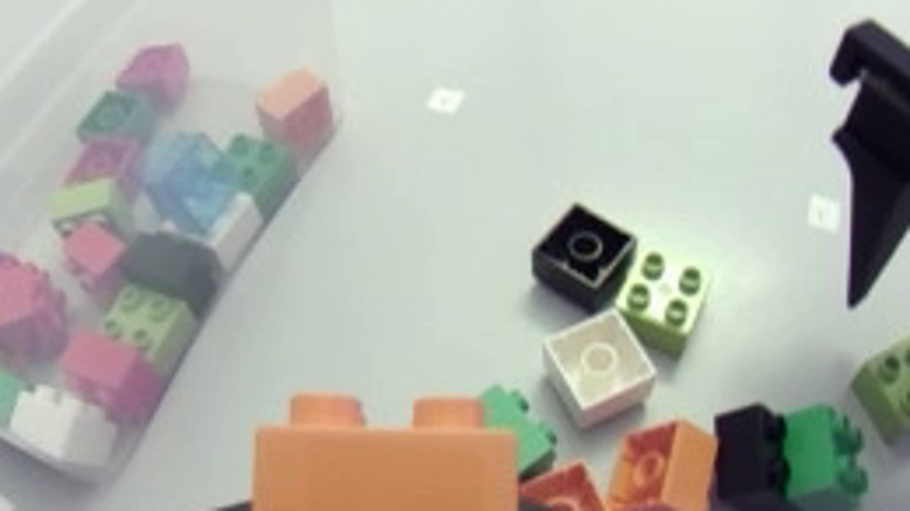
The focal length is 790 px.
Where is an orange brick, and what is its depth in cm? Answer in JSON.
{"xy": [386, 495], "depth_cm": 9.3}
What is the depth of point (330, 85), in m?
0.376
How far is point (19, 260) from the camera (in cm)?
22.1
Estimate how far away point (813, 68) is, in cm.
37.1
